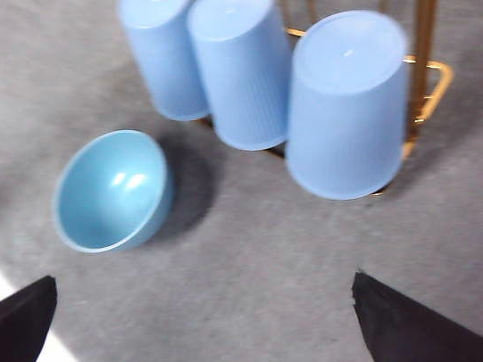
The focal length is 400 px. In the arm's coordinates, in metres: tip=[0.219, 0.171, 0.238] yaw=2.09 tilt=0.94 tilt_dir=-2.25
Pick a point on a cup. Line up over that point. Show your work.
Cup: at (349, 89)
Going straight down, the gripper lands at: (333, 355)
Error right in the image ~ 0.049 m
Error up in the image ~ 0.114 m
Image right, in the arm's axes = (cos(yaw), sin(yaw)) = (cos(2.09), sin(2.09)) = (-0.496, 0.868)
Image up, in the arm's axes = (-sin(yaw), cos(yaw)) = (-0.868, -0.496)
Move = error right * image right + error up * image up = 0.049 * (-0.496, 0.868) + 0.114 * (-0.868, -0.496) = (-0.123, -0.014) m
Goal = tip + move = (0.219, 0.171) + (-0.123, -0.014) = (0.096, 0.157) m
Length of the move = sqrt((-0.123)**2 + (-0.014)**2) = 0.124 m
Lined up to begin with (within 0.02 m)? 0.124 >= 0.02, so no
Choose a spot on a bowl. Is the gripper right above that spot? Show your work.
Bowl: at (114, 188)
Going straight down, the gripper lands at: (333, 355)
Error right in the image ~ -0.194 m
Error up in the image ~ 0.165 m
Image right, in the arm's axes = (cos(yaw), sin(yaw)) = (cos(2.09), sin(2.09)) = (-0.496, 0.868)
Image up, in the arm's axes = (-sin(yaw), cos(yaw)) = (-0.868, -0.496)
Move = error right * image right + error up * image up = -0.194 * (-0.496, 0.868) + 0.165 * (-0.868, -0.496) = (-0.047, -0.250) m
Goal = tip + move = (0.219, 0.171) + (-0.047, -0.250) = (0.172, -0.079) m
Length of the move = sqrt((-0.047)**2 + (-0.250)**2) = 0.254 m
Lined up (within 0.02 m)? 0.254 >= 0.02, so no
